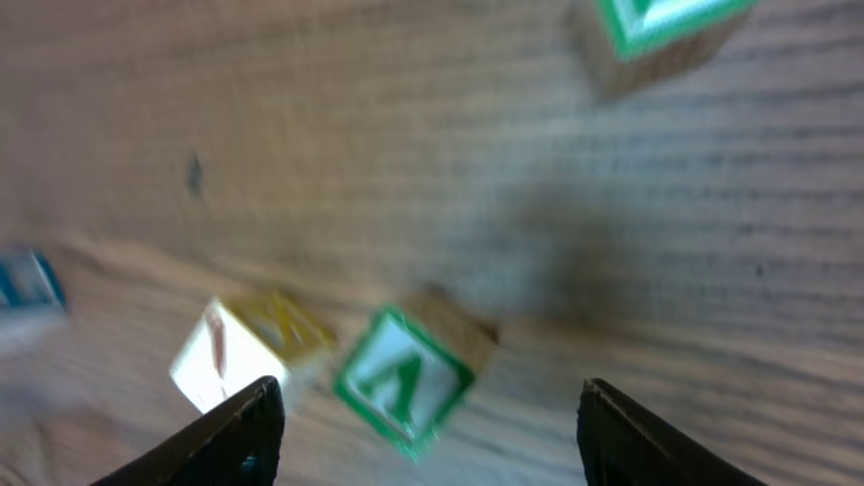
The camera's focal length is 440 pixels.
How deep is the block at (257, 338) relative to the fingertips, in the gripper's pointing direction (cm)?
2.8

How much do the fingers need to go left or right to get in line with the block at (257, 338) (cm)? Count right as positive.
-4.8

